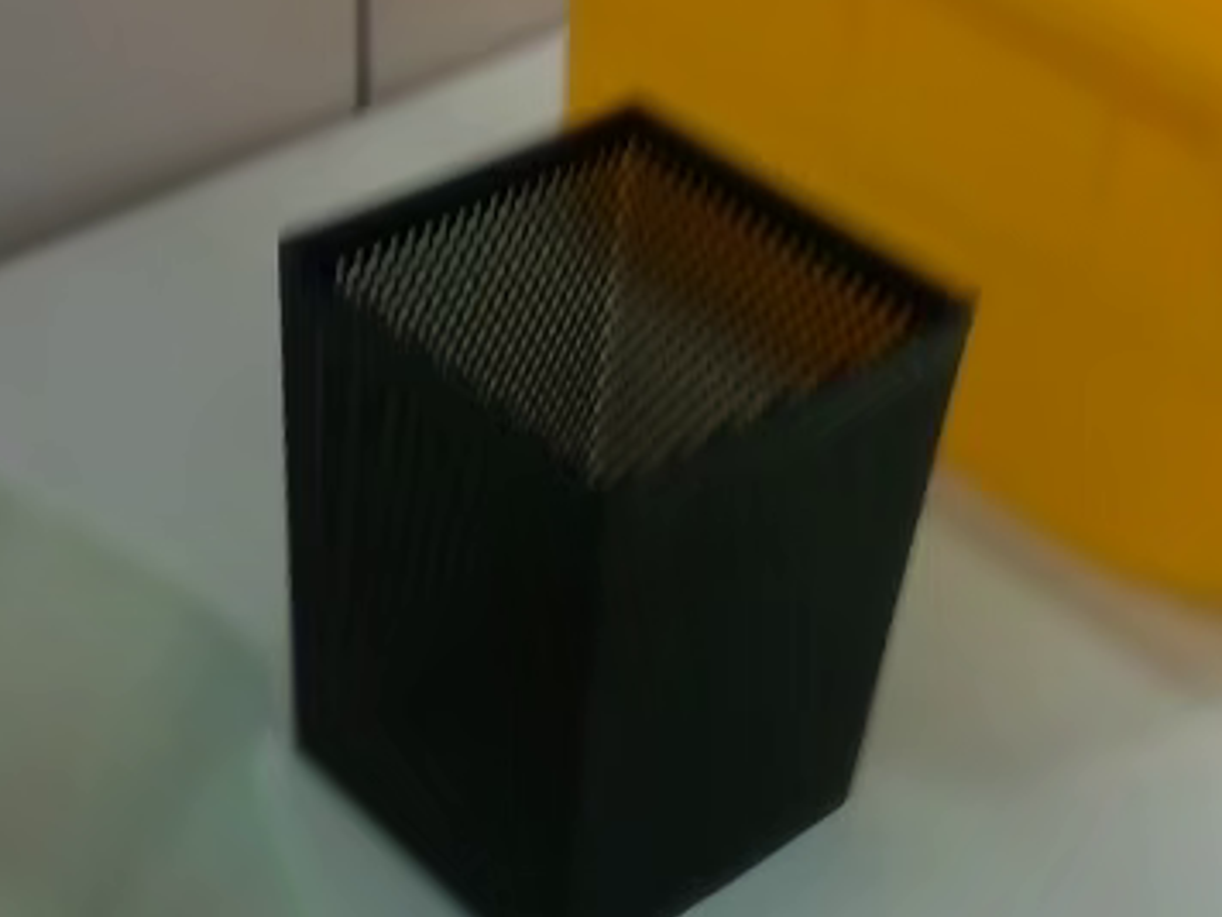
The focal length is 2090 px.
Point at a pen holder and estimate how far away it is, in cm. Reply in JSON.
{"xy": [612, 400], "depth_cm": 36.3}
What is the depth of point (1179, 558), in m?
0.389
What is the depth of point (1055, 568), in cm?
42.2
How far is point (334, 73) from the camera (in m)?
0.525
